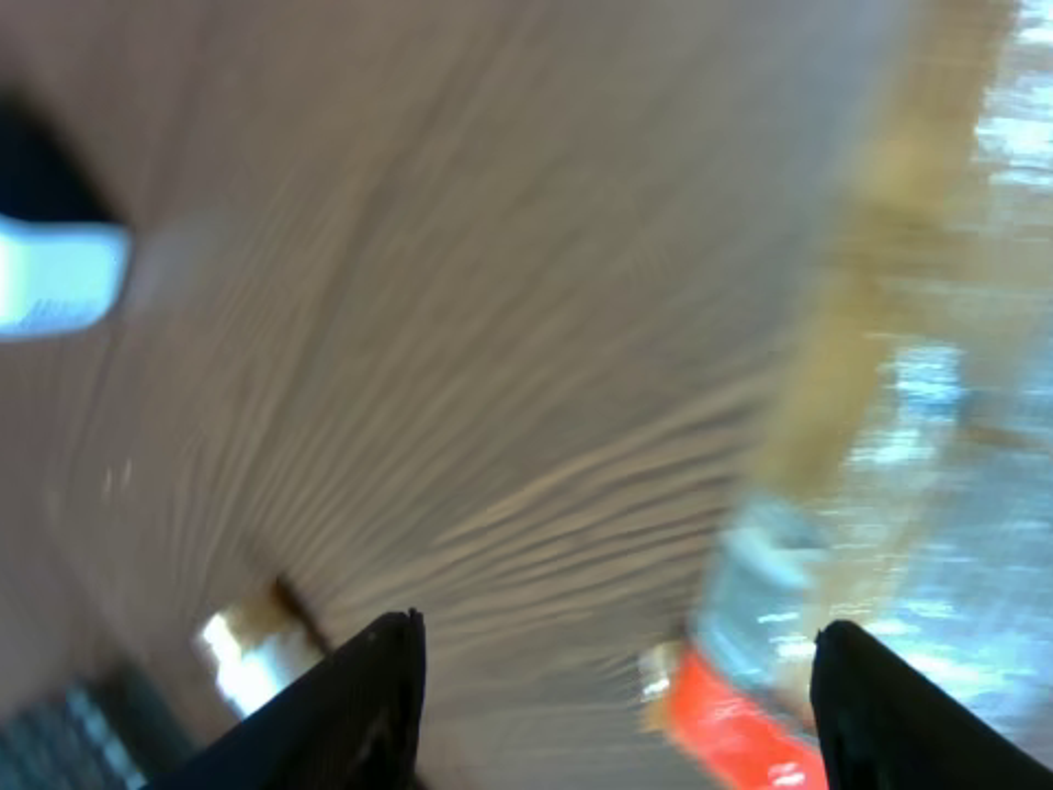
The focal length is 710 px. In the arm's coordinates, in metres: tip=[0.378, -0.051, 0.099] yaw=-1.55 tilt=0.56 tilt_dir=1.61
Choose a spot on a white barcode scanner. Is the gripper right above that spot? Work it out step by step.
White barcode scanner: pixel (25, 240)
Spot straight below the gripper: (855, 377)
Gap right in the image ≈ -0.386 m
Gap up in the image ≈ -0.007 m (as if seen from straight overhead; perspective puts the point's pixel above the landing spot)
Image right, in the arm's axes = (cos(yaw), sin(yaw)) = (cos(-1.55), sin(-1.55)) = (0.021, -1.000)
Image up, in the arm's axes = (-sin(yaw), cos(yaw)) = (1.000, 0.021)
Move = gap right × image right + gap up × image up = -0.386 × (0.021, -1.000) + (-0.007) × (1.000, 0.021) = (-0.015, 0.386) m
New position = tip + move = (0.378, -0.051) + (-0.015, 0.386) = (0.363, 0.335) m
Distance to move = √((-0.015)² + 0.386²) = 0.386 m
Lined up (within 0.02 m)? 0.386 ≥ 0.02, so no
